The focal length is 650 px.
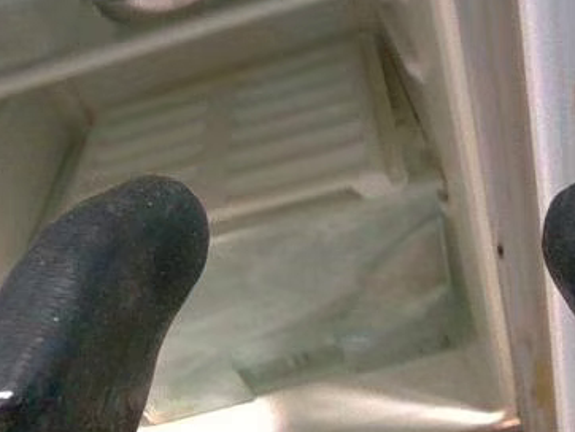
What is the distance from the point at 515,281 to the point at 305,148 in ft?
0.715

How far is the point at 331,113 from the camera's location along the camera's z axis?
1.923ft

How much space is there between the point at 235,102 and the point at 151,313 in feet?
1.921

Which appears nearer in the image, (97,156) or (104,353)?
(104,353)

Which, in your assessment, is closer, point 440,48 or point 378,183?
point 440,48

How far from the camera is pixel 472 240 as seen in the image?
1.443 feet

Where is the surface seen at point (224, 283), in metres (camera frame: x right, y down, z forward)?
(-0.054, 0.059, 0.580)

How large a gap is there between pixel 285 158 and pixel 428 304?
19.7 centimetres

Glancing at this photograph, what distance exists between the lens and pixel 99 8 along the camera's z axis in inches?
18.46

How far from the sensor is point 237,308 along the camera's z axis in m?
0.601

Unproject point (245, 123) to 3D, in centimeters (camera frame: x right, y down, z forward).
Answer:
(-4.0, -9.0, 62.2)

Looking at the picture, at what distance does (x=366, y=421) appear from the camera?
63.0cm

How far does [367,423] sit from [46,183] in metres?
0.391

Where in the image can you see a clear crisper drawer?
[304, 297]

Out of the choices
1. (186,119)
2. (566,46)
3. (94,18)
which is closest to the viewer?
(566,46)

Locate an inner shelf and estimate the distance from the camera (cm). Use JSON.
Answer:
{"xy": [129, 51], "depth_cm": 45.7}

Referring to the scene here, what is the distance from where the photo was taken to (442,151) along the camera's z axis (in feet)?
1.532

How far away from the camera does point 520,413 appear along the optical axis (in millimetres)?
532

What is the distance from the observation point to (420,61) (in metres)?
0.445
